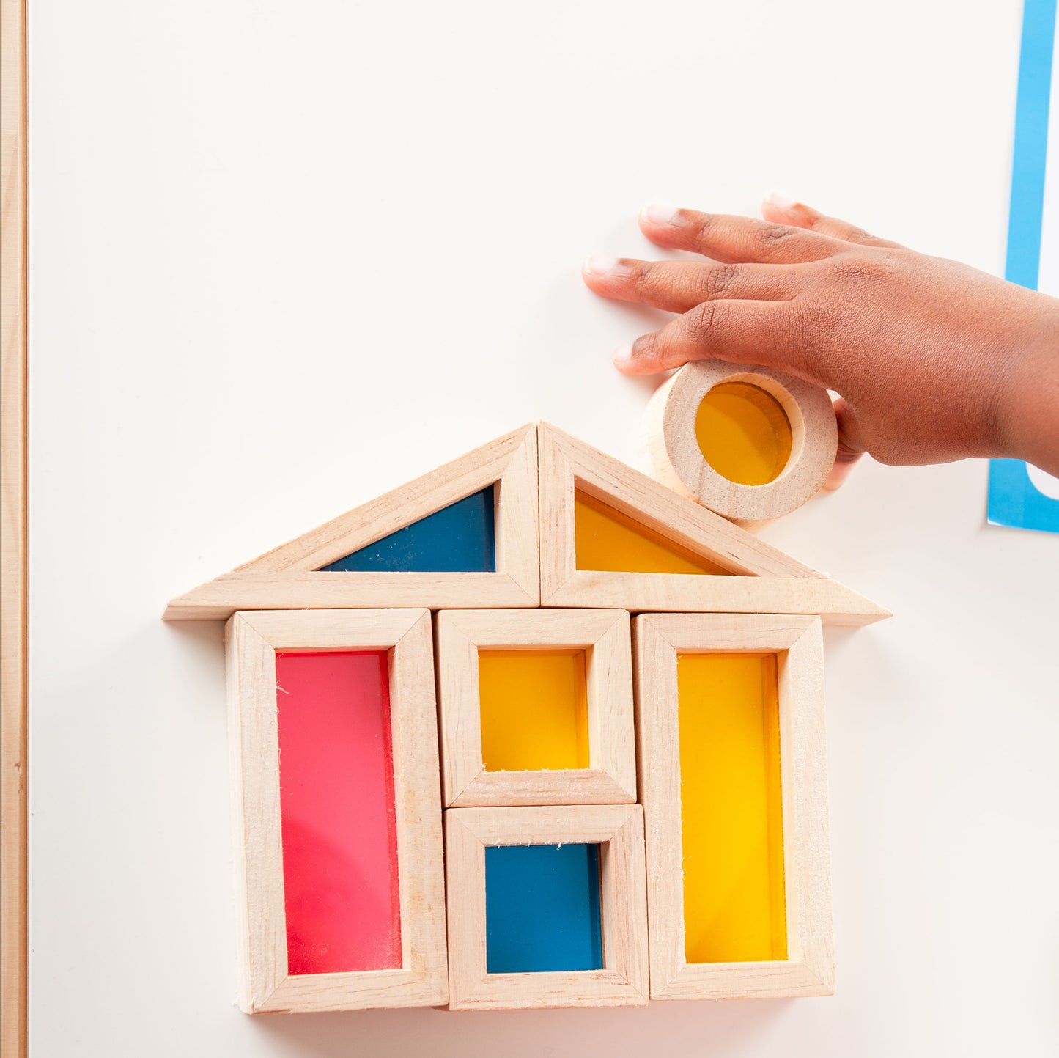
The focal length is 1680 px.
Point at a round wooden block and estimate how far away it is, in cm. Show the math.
Position in the image: (699, 471)
Edge pixels: (646, 421), (832, 453)
Apparent size = √((832 − 646)² + (453 − 421)²) = 189 px
Real size ≈ 7.1 cm
Depth = focal length × real size ÷ apparent size = 1680 × 7.1 ÷ 189 = 63.1 cm
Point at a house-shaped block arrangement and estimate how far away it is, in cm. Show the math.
Position in the image: (530, 747)
Edge pixels: (234, 747), (822, 747)
Apparent size = 822 − 234 = 588 px
Real size ≈ 20.7 cm
Depth = focal length × real size ÷ apparent size = 1680 × 20.7 ÷ 588 = 59.1 cm
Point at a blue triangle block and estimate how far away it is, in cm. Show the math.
Position in the image: (434, 542)
Edge pixels: (322, 572), (494, 526)
Apparent size = √((494 − 322)² + (572 − 526)²) = 178 px
Real size ≈ 6.3 cm
Depth = focal length × real size ÷ apparent size = 1680 × 6.3 ÷ 178 = 59.5 cm
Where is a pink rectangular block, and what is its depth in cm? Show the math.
Position in the image: (339, 814)
Edge pixels: (330, 655), (345, 969)
Apparent size = √((345 − 330)² + (969 − 655)²) = 314 px
Real size ≈ 10.9 cm
Depth = focal length × real size ÷ apparent size = 1680 × 10.9 ÷ 314 = 58.3 cm
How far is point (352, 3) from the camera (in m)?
0.656
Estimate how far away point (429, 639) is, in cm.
58.5
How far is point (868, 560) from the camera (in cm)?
68.5
